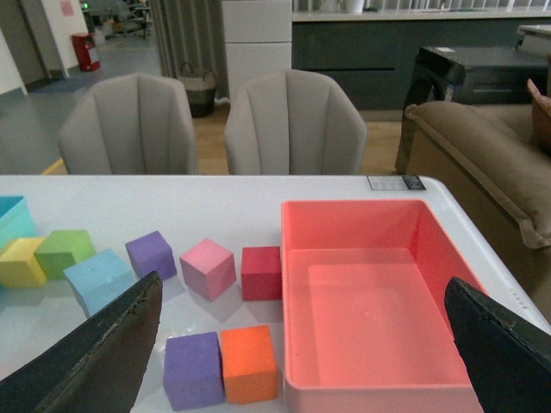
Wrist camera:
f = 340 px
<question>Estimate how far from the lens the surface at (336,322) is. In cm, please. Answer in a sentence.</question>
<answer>From the viewpoint of this photo, the surface at (336,322) is 49.6 centimetres away.</answer>
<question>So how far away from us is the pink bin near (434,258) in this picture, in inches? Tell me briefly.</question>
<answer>The pink bin near (434,258) sits 21.1 inches from the camera.</answer>
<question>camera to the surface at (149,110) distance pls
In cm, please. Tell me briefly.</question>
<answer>The depth of the surface at (149,110) is 118.1 centimetres.</answer>
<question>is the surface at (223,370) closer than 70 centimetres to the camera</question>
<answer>yes</answer>
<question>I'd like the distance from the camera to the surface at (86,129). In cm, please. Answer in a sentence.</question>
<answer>The estimated depth of the surface at (86,129) from the camera is 116.0 centimetres.</answer>
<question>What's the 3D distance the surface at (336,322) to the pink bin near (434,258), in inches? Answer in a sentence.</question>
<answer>A string stretched from the surface at (336,322) to the pink bin near (434,258) would measure 7.4 inches.</answer>
